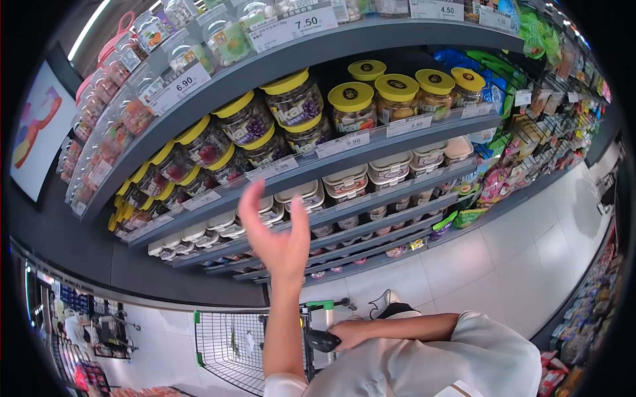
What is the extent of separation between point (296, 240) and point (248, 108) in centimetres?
21.5

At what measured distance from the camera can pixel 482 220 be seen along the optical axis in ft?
4.00

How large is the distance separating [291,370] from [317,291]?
1.04 metres

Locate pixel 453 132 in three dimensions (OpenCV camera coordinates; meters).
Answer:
(0.291, -0.163, 0.355)

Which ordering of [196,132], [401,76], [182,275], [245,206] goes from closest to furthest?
[245,206], [196,132], [401,76], [182,275]

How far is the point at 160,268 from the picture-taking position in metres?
0.61

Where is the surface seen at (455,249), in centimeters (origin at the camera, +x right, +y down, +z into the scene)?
(104.9, 33.7, 130.9)

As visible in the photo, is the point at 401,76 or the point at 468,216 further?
the point at 468,216

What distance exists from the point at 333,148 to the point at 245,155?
0.17 meters

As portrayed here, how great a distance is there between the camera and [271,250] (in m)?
0.26

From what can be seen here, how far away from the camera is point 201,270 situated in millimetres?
860

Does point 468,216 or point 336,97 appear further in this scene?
point 468,216

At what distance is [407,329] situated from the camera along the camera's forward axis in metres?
0.38

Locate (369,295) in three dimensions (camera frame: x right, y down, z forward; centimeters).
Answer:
(36.8, 66.7, 138.6)

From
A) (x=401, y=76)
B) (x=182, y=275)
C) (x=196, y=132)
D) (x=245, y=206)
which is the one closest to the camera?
(x=245, y=206)

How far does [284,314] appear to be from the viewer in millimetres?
282

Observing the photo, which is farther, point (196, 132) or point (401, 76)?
point (401, 76)

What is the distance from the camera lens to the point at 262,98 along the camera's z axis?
0.28 metres

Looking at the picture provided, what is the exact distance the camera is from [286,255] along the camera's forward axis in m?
0.26

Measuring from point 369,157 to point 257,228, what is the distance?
0.27 m

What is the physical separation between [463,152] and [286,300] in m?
0.59

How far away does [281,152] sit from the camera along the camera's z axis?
37.1 cm

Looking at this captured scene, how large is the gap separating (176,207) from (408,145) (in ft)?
1.77
